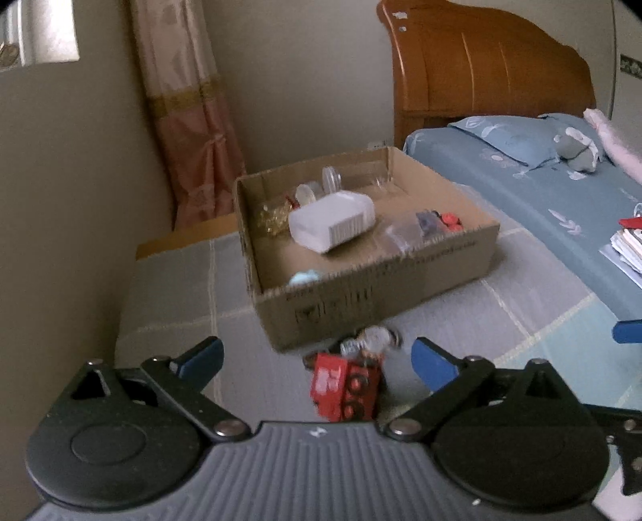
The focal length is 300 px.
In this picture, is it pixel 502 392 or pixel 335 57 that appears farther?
pixel 335 57

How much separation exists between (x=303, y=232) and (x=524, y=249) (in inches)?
11.67

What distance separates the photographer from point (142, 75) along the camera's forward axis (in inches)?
23.93

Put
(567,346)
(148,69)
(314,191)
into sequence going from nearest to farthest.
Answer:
(567,346) → (314,191) → (148,69)

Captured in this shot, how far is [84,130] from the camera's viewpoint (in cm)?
35.1

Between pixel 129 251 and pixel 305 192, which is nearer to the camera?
pixel 305 192

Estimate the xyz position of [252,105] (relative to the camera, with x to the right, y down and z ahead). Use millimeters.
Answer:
(-251, -640, 1013)

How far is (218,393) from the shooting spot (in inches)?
9.29

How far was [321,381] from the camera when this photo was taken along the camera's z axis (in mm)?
210

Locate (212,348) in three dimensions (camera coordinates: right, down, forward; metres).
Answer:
(-0.046, 0.034, 0.120)

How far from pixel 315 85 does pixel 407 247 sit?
41.94 inches

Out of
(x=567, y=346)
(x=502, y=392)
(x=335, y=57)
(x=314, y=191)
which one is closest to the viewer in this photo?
(x=502, y=392)

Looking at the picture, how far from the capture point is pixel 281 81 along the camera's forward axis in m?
0.984

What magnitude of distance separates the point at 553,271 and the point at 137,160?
0.853 metres

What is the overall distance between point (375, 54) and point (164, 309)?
4.024 feet

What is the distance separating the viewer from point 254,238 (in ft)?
1.233

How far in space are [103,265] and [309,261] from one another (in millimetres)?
334

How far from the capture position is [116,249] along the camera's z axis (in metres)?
0.440

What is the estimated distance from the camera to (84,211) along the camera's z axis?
1.140 ft

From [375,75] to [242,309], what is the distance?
46.38 inches

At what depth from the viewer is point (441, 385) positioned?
0.102 m

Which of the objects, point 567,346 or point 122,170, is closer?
point 567,346

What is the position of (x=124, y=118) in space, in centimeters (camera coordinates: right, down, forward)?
(-45.6, -35.9, 52.9)
